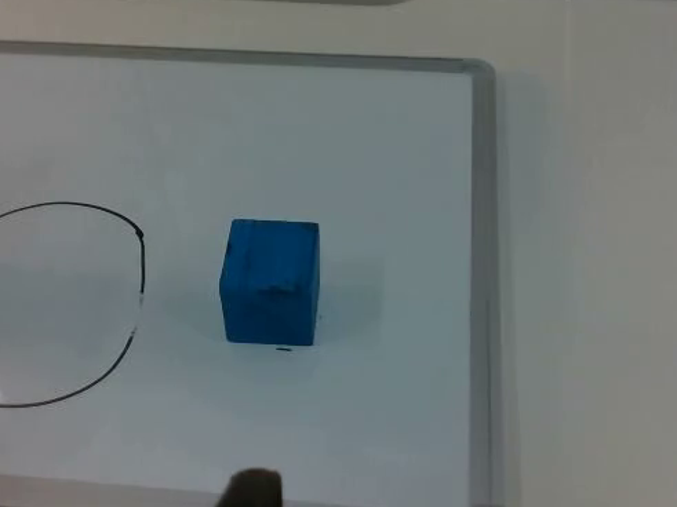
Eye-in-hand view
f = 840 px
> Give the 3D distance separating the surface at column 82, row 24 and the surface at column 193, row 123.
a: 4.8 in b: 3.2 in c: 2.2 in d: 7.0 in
d
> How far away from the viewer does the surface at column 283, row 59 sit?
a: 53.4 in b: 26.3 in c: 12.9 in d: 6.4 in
b
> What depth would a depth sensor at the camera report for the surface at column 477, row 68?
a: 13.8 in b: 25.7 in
b
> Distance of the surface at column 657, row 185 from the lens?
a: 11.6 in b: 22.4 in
b
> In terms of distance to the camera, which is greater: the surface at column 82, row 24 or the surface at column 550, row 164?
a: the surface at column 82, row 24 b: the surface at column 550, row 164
a
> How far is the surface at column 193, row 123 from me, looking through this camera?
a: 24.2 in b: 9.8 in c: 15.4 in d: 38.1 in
a
